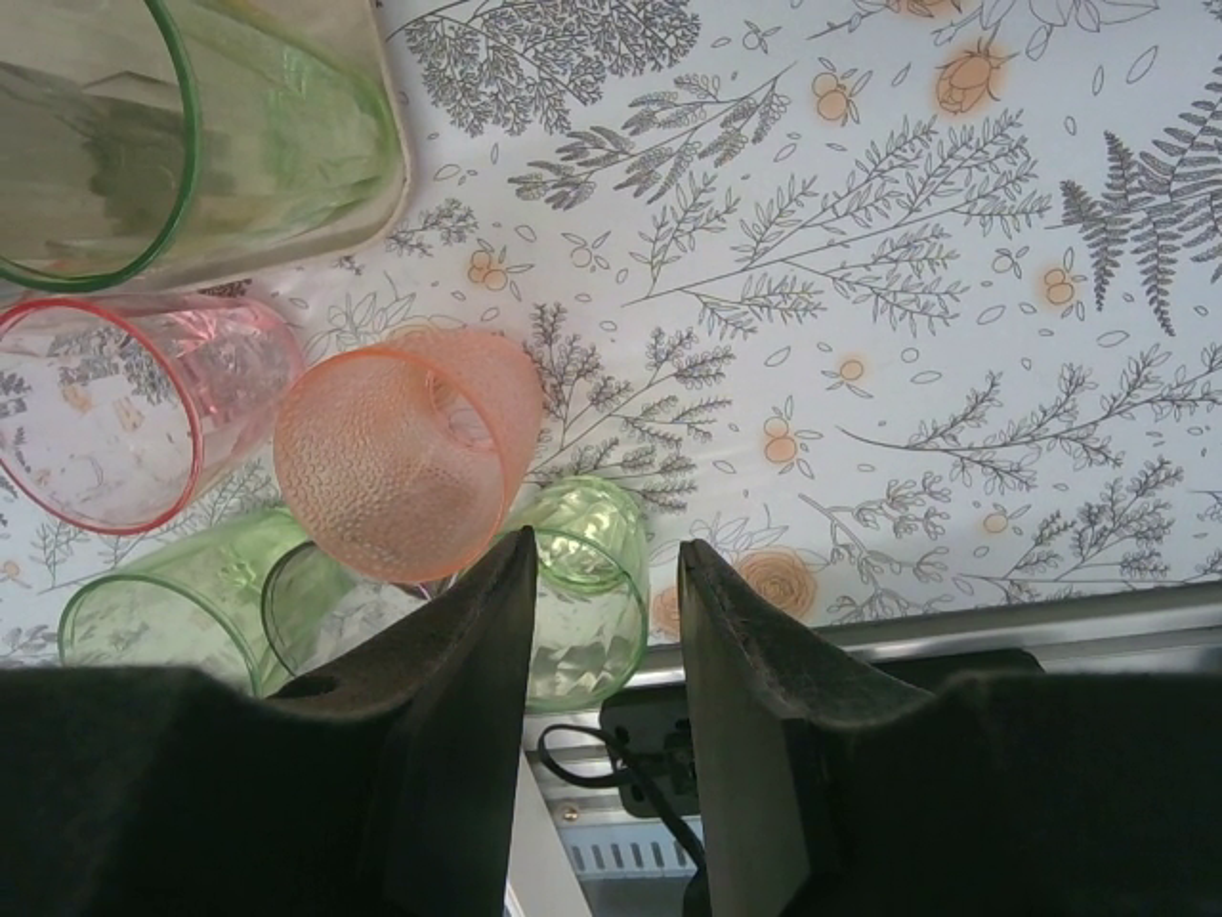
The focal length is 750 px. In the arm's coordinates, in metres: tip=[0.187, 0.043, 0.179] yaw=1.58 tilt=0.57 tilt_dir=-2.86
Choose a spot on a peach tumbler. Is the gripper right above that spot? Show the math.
Peach tumbler: pixel (405, 434)
Spot straight below the gripper: (682, 375)
Error right in the picture ≈ -0.110 m
Error up in the picture ≈ -0.023 m
Picture right, in the arm's axes = (cos(yaw), sin(yaw)) = (cos(1.58), sin(1.58)) = (-0.009, 1.000)
Picture up, in the arm's axes = (-sin(yaw), cos(yaw)) = (-1.000, -0.009)
Move = error right · picture right + error up · picture up = -0.110 · (-0.009, 1.000) + (-0.023) · (-1.000, -0.009) = (0.024, -0.110) m
New position = tip + move = (0.187, 0.043) + (0.024, -0.110) = (0.211, -0.067) m
Length of the move = √(0.024² + (-0.110)²) = 0.113 m
Lined up (within 0.02 m)? 0.113 ≥ 0.02, so no
